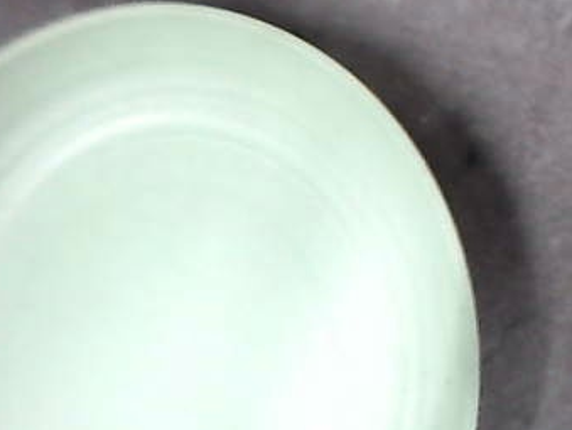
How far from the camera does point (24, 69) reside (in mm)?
240

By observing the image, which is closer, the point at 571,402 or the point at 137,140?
the point at 571,402

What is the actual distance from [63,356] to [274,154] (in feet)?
0.30

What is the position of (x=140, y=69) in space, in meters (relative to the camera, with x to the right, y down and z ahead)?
(-0.042, -0.042, 0.235)

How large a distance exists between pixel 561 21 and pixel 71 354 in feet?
0.56

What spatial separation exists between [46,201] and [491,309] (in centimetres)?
14.3

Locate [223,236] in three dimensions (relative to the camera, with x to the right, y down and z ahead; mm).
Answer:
(-18, 7, 227)

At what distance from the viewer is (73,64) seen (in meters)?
0.24

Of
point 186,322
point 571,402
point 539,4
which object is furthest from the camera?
point 186,322

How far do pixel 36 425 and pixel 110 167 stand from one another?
0.08 meters

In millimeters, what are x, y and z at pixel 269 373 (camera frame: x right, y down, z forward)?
(-5, 45, 213)

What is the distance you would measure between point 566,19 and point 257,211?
100mm

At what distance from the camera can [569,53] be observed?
20.0 centimetres

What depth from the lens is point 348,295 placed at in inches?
8.19

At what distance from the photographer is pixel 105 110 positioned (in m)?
0.24

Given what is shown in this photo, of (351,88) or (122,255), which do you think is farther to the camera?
(122,255)

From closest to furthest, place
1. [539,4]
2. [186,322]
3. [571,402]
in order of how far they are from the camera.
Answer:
[571,402]
[539,4]
[186,322]

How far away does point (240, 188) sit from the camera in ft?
0.75

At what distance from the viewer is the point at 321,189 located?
0.21m

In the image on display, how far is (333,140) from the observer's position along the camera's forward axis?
209 mm

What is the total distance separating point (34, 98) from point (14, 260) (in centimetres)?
5.1

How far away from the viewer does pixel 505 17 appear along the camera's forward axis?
0.21m

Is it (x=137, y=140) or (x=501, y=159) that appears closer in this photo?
(x=501, y=159)
